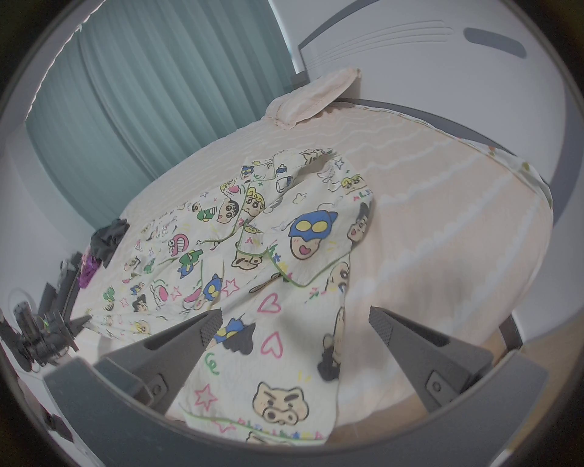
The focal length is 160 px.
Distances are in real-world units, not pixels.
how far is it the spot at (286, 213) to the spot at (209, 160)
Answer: Looks like 68.4 centimetres.
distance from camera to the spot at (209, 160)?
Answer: I'd say 67.0 centimetres.
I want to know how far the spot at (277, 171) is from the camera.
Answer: The camera is 25.2 centimetres from the spot at (277, 171).
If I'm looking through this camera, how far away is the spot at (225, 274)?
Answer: The spot at (225, 274) sits about 18.4 centimetres away.
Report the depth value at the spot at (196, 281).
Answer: 19.2 centimetres.
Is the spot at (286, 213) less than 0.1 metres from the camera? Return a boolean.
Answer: false
